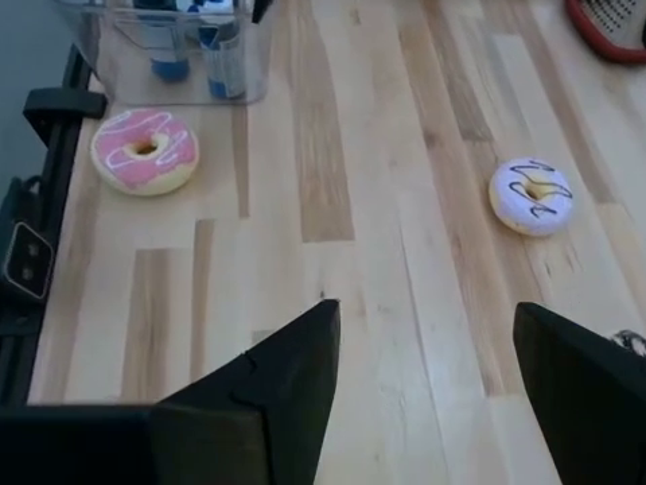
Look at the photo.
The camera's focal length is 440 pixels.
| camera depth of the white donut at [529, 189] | 43 centimeters |
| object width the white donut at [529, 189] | 8 centimeters |
